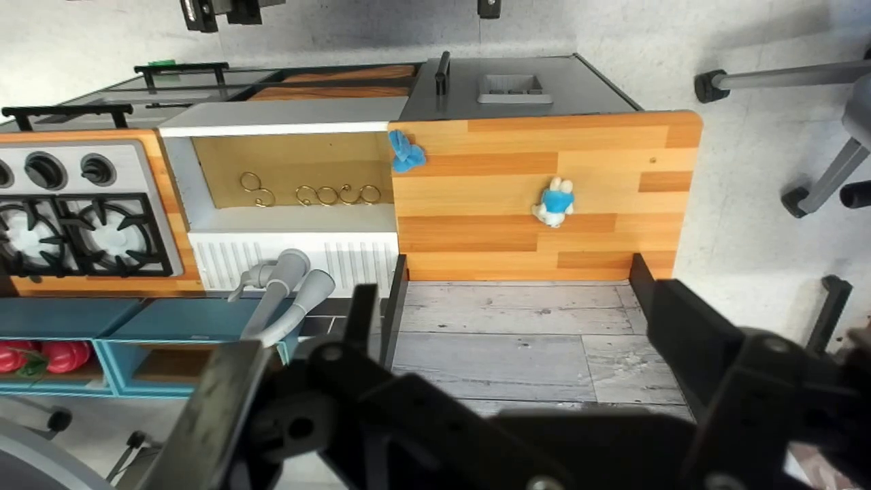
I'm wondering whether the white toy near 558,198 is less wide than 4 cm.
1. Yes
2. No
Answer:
2
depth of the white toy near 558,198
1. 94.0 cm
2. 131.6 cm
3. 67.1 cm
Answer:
3
